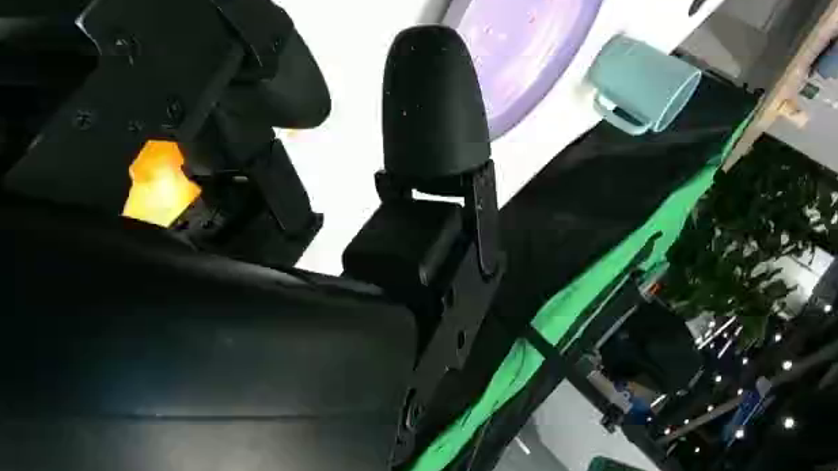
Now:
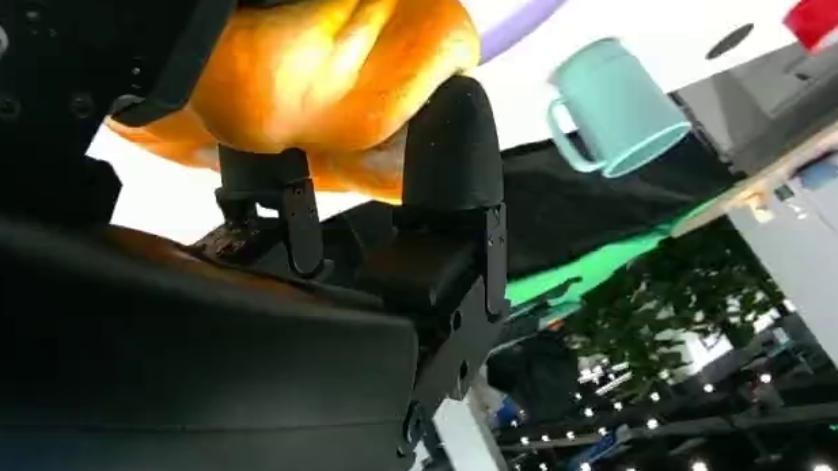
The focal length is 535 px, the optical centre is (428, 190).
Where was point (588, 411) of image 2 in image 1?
[717, 378]
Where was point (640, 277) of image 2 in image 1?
[711, 225]
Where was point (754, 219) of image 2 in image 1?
[793, 125]
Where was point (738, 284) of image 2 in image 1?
[808, 193]
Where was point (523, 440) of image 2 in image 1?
[667, 432]
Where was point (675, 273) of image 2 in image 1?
[743, 207]
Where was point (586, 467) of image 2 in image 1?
[740, 433]
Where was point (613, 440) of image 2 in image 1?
[756, 396]
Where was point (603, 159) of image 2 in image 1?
[649, 120]
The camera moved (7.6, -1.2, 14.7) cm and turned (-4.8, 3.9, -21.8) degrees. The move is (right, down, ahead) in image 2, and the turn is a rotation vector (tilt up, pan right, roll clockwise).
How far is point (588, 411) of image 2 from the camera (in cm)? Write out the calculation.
Same point in image 1: (717, 378)
Lens distortion: small
Without the rotation = (717, 378) rotated by (4.8, -3.9, 21.8) degrees = (588, 406)
Shift in y = 406 - 411 = -5 px, too small to triangulate
Estimated depth ~ 507.0 cm
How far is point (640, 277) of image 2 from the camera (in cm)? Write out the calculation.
Same point in image 1: (711, 225)
Lens distortion: small
Without the rotation = (711, 225) rotated by (4.8, -3.9, 21.8) degrees = (641, 272)
Shift in y = 272 - 277 = -5 px, too small to triangulate
Estimated depth ~ 400.2 cm
